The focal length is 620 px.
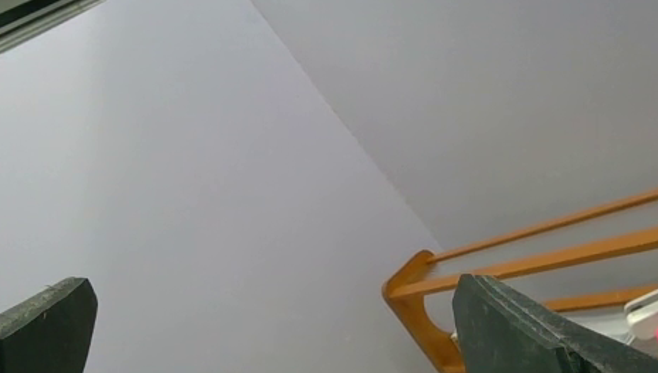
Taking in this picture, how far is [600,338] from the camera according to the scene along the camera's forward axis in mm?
100

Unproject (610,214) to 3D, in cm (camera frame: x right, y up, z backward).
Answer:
(29.9, -3.1, -66.5)

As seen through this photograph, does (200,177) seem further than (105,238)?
Yes

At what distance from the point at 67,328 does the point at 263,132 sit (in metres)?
0.899

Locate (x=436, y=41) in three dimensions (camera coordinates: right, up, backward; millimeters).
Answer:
(137, 187, -811)

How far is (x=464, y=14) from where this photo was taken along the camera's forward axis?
0.752m

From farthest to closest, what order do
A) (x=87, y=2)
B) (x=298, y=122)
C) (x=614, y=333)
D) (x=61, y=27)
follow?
(x=87, y=2), (x=298, y=122), (x=61, y=27), (x=614, y=333)

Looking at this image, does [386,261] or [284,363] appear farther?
[386,261]

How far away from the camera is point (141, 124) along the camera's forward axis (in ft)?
3.079

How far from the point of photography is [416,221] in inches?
42.94

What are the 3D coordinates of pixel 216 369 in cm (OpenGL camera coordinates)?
(-16.6, -26.8, -88.4)

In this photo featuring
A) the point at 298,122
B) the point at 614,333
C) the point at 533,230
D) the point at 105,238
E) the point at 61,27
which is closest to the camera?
the point at 614,333

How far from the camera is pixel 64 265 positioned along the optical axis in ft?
2.759

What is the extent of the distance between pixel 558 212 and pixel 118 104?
0.658 meters

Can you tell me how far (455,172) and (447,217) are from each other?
11.1cm

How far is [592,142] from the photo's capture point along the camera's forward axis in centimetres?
73.1

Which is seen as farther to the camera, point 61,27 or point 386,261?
point 386,261

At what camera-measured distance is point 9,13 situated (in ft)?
8.736

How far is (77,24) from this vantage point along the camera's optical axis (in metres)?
0.942

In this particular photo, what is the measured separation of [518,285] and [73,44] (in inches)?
30.82

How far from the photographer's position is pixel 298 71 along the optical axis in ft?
3.512

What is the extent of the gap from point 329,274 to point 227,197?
20.6 cm

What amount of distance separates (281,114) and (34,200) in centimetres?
40.9
